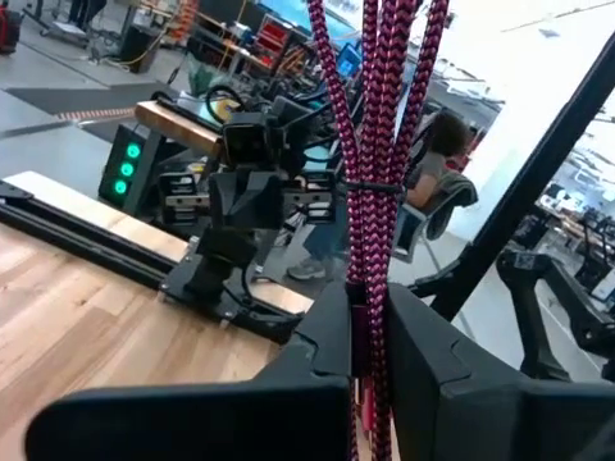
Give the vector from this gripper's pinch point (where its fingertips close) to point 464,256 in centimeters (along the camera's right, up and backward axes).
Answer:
(22.0, -2.0, -50.4)

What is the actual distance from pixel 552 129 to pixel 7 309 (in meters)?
0.74

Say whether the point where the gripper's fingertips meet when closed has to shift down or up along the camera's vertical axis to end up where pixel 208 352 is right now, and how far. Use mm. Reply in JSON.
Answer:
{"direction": "down", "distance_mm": 157}

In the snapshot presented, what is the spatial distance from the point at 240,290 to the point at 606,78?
615 millimetres

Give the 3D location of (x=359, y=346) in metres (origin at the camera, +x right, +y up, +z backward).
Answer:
(0.009, -0.020, -0.071)

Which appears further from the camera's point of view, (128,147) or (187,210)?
(128,147)

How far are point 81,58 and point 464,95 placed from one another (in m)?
4.56

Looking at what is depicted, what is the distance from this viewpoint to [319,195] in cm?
44.2

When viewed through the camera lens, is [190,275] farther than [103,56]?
No

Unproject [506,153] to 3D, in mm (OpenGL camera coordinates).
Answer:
(2320, 903, -4656)

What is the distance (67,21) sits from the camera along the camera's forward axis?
522.0cm

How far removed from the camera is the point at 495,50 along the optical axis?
459.8cm

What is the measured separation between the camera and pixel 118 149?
2.36m

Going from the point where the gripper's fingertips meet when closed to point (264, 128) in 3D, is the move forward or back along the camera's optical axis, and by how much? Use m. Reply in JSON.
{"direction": "forward", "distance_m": 0.325}

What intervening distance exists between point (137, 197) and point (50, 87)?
8.887ft

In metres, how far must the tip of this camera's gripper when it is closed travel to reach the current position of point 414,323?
0.03

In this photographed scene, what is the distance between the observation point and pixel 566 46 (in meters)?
4.20

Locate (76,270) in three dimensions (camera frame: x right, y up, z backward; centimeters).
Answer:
(-34.3, -6.0, -64.1)

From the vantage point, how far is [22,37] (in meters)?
4.64

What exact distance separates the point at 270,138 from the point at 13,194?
19.90 inches

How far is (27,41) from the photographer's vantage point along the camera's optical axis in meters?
4.60

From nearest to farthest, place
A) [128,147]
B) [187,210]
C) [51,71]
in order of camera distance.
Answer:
[187,210] → [128,147] → [51,71]

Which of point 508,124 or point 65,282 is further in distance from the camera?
point 508,124

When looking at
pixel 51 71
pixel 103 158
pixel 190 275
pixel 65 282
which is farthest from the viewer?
pixel 51 71

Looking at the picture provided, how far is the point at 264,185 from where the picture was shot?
1.400ft

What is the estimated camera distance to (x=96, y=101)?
4040 mm

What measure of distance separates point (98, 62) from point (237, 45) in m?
1.72
